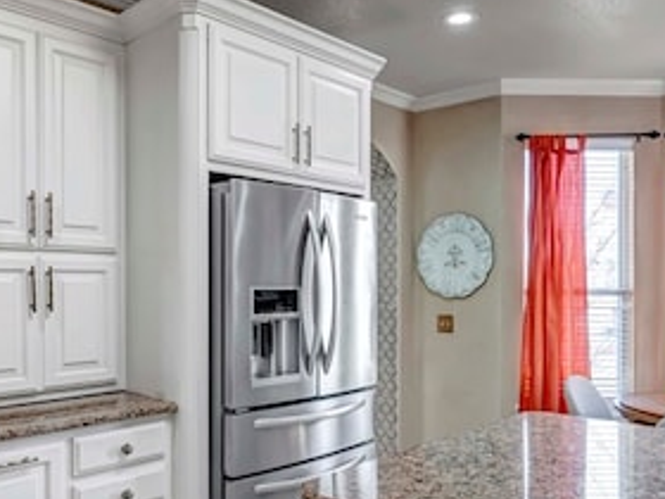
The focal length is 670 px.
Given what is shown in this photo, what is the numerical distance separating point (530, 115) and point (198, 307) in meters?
2.95

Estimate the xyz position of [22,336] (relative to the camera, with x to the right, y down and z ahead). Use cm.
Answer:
(-112, 31, 231)

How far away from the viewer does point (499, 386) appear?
4406mm

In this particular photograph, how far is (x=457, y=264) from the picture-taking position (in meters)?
4.63

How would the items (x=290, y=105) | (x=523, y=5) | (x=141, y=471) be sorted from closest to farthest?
1. (x=141, y=471)
2. (x=290, y=105)
3. (x=523, y=5)

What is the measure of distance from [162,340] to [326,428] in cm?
80

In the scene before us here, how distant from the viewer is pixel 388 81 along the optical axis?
14.8ft

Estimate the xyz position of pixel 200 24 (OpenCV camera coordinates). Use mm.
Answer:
(-492, -806, 2515)

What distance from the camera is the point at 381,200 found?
16.0ft

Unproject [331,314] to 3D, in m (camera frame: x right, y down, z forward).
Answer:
(-0.02, 0.29, 2.86)

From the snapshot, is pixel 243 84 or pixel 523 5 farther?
pixel 523 5

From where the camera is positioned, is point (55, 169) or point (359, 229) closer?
point (55, 169)

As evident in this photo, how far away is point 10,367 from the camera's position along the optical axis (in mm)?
2268

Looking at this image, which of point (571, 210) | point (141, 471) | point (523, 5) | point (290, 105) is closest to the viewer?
point (141, 471)

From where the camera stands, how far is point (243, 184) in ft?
8.28

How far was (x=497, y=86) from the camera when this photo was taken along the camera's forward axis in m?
4.55

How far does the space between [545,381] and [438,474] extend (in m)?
3.00

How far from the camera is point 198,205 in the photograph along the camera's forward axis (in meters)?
2.47

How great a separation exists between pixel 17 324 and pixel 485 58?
3.00 metres

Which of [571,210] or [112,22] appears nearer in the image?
[112,22]

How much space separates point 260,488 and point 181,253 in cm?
95

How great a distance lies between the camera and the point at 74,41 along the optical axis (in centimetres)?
257

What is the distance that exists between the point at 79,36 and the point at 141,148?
466mm
